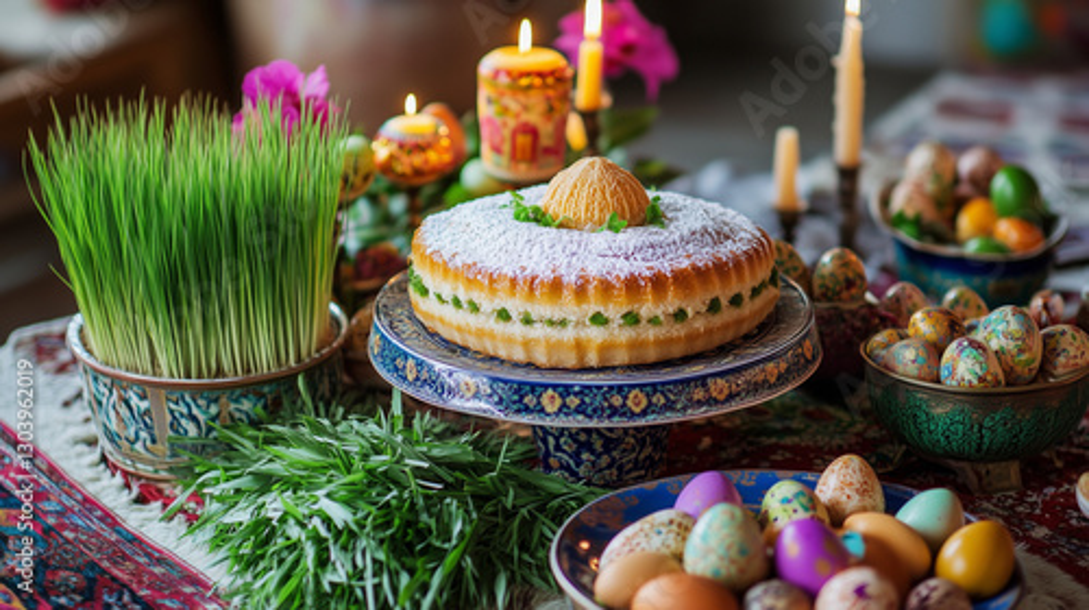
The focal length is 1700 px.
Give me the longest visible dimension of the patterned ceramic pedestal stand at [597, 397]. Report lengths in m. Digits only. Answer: 0.28
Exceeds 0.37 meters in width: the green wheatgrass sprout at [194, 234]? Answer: No.
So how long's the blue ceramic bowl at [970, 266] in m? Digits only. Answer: 0.15
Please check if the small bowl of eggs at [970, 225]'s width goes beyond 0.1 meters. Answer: Yes.
